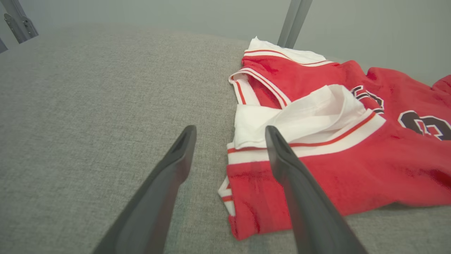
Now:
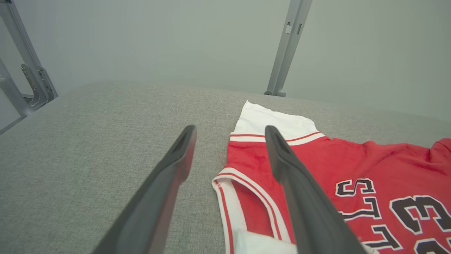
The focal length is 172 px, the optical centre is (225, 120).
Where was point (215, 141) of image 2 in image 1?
[216, 81]
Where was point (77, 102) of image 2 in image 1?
[54, 38]
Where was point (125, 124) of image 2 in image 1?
[107, 58]
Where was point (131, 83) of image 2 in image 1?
[119, 23]
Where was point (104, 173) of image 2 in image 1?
[74, 107]
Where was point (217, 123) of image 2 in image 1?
[219, 63]
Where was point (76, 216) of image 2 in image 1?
[34, 151]
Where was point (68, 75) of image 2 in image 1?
[55, 27]
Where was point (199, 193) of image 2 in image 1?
hidden
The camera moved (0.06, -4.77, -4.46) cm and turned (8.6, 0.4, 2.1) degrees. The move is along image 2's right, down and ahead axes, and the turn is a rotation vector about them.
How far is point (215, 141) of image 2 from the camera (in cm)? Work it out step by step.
In image 1: (216, 81)
Lens distortion: small
Without the rotation = (216, 81) rotated by (-8.6, -0.4, -2.1) degrees = (214, 108)
Shift in y = 108 − 141 = -33 px
Pixels from centre = 108 − 120 = -12 px
Depth = (focal length × move down − pixels from centre × move ahead) / shift = (172 × (-4.77) − (-12) × (-4.46)) / (-33) = (-820.44 − 53.52) / (-33) = -873.96 / (-33) = 26.5 cm
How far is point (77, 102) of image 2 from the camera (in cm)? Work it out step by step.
In image 1: (54, 38)
Lens distortion: too large to triangulate
Depth by eye ≈ 32.4 cm
